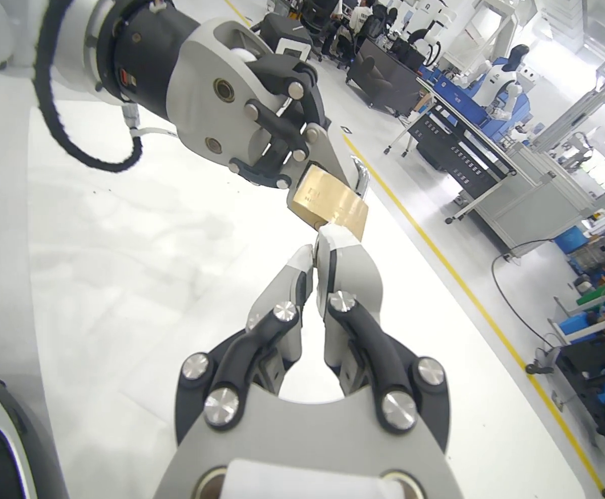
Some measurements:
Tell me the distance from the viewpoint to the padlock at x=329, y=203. ~16.9 centimeters.
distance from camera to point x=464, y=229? ~253.4 centimeters.
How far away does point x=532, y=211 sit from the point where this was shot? ~231.2 centimeters.
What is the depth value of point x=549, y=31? ~379.9 centimeters.
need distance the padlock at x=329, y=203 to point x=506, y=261 ~330.9 centimeters.
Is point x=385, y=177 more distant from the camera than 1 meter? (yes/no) Yes.
